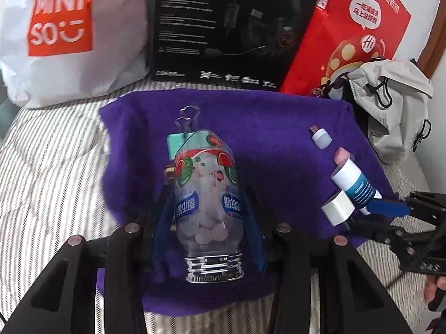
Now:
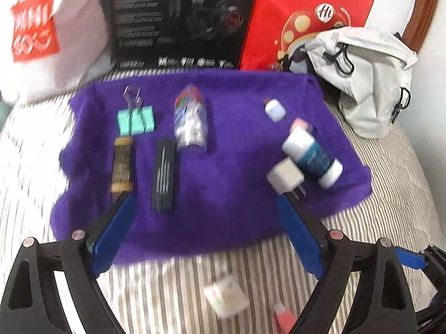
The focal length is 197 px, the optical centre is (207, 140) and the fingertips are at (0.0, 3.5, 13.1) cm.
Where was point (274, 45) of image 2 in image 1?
[320, 70]
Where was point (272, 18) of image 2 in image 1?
[323, 43]
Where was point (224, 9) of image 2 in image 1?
[280, 27]
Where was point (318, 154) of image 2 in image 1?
[364, 186]
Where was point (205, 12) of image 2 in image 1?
[261, 28]
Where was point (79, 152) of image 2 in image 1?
[127, 178]
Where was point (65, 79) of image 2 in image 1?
[93, 82]
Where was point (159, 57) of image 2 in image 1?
[202, 70]
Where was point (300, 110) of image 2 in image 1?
[340, 137]
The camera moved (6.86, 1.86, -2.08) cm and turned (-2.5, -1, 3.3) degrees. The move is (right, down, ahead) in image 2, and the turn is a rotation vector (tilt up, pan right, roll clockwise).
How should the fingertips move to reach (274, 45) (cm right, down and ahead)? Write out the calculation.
Match in image 1: (320, 70)
Lens distortion: too large to triangulate
Depth by eye ≈ 26.7 cm
Right of the camera ≈ 10.5 cm
Down from the camera ≈ -14.9 cm
Offset = (right, down, depth) - fingertips = (10.5, -14.9, 26.7) - (0.0, 3.5, 13.1) = (10.5, -18.4, 13.6) cm
Between the fingers? no
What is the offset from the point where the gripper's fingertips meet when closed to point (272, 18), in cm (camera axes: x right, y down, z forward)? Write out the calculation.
Match in image 1: (323, 43)
Lens distortion: too large to triangulate
Depth by eye ≈ 23.3 cm
Right of the camera ≈ 9.5 cm
Down from the camera ≈ -17.8 cm
Offset = (right, down, depth) - fingertips = (9.5, -17.8, 23.3) - (0.0, 3.5, 13.1) = (9.5, -21.3, 10.2) cm
Between the fingers? no
